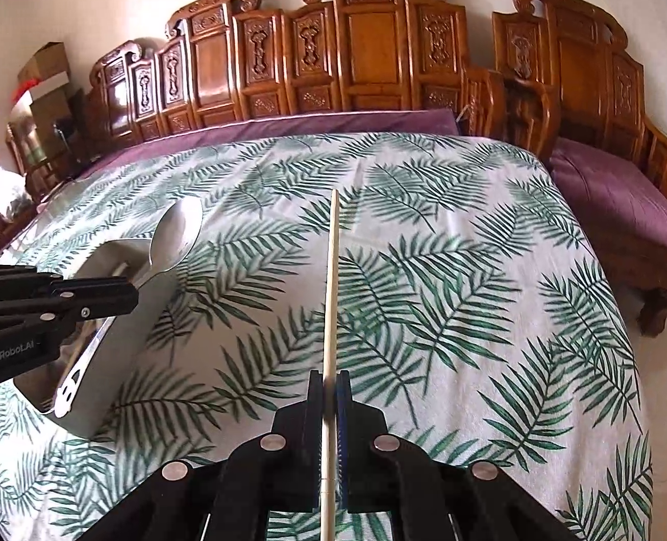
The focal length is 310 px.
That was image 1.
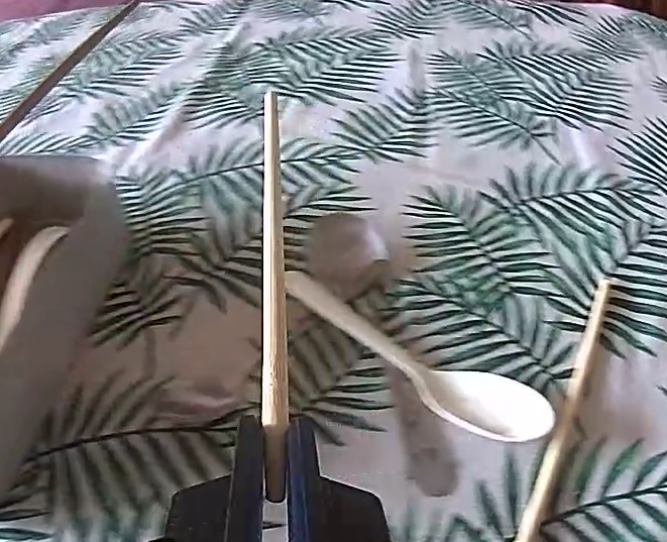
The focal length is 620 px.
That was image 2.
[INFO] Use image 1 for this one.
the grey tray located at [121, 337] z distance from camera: 0.23 m.
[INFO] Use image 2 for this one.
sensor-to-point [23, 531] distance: 0.23 m.
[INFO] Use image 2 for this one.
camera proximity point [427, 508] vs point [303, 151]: Point [427, 508].
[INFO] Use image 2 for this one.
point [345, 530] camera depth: 0.09 m.
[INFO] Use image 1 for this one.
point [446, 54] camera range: 0.89 m.
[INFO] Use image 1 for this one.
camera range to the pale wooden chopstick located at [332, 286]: 0.15 m.
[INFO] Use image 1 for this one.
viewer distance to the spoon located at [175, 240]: 0.18 m.
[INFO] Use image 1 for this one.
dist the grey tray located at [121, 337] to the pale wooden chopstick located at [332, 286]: 0.20 m.
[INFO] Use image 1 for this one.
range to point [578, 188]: 0.55 m.
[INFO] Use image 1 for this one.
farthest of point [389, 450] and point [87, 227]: Point [87, 227].
